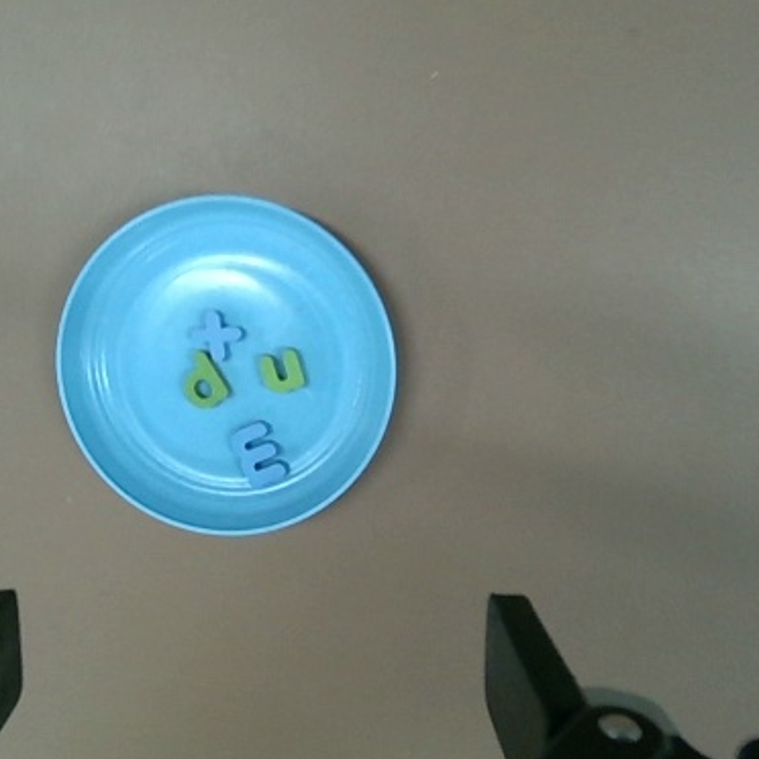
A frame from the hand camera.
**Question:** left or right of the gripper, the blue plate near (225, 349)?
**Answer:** left

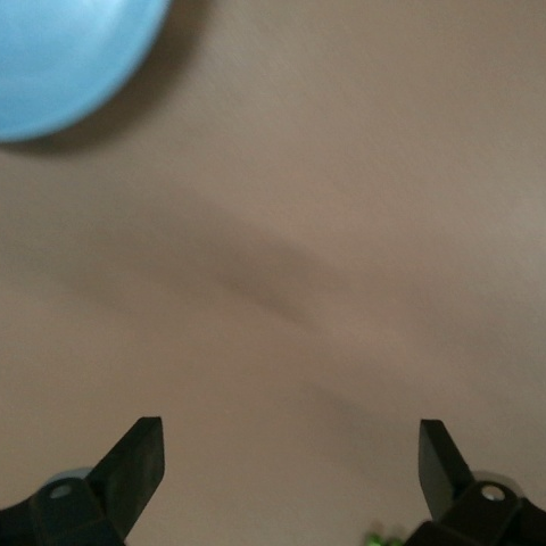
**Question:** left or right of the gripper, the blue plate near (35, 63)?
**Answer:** left

